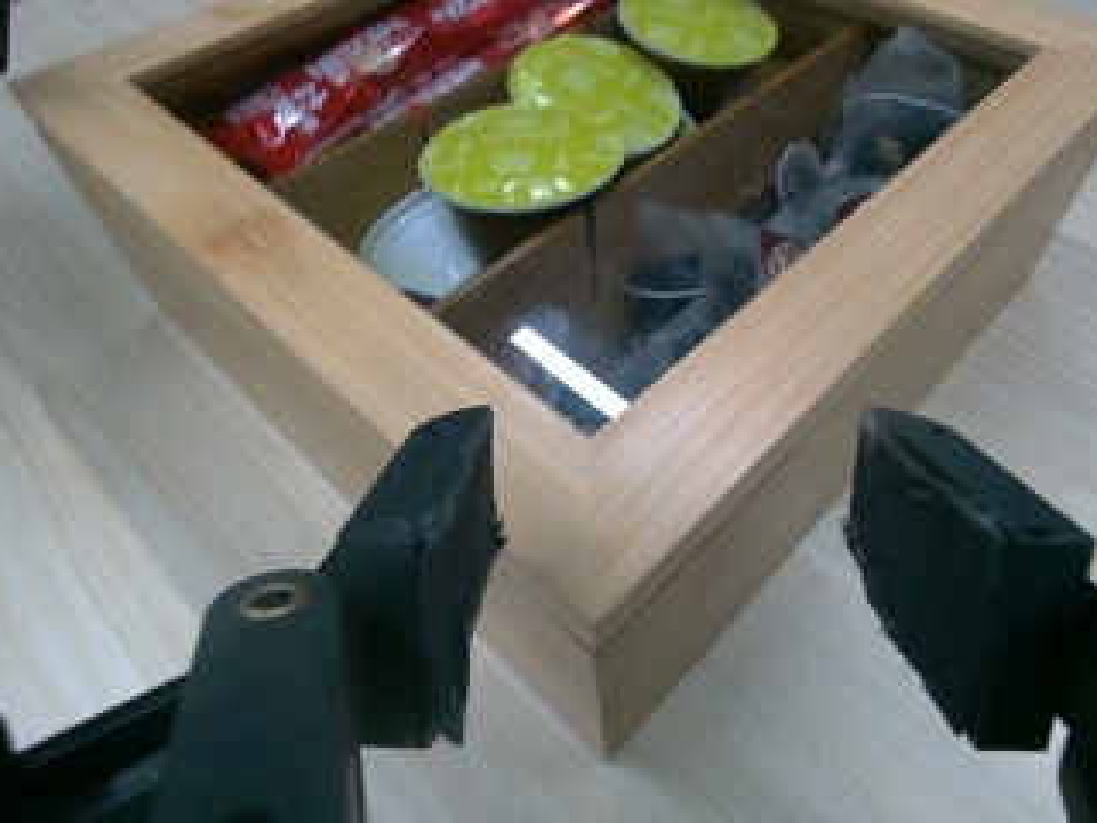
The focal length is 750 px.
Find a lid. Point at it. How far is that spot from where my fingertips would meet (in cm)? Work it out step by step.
Where the fingertips would meet: at (668, 454), depth ~ 11.2 cm
Lid: at (577, 73), depth ~ 22.9 cm
Forward = object depth - fingertip depth = 22.9 - 11.2 = 11.7 cm
Right of the fingertips ~ -1.8 cm
Down from the fingertips ~ -11.0 cm
Distance = sqrt(forward**2 + right**2 + down**2) = sqrt(11.7**2 + (-1.8)**2 + (-11.0)**2) = 16.2 cm
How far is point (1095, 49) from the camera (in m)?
0.21
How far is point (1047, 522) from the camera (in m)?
0.07
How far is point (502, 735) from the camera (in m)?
0.18
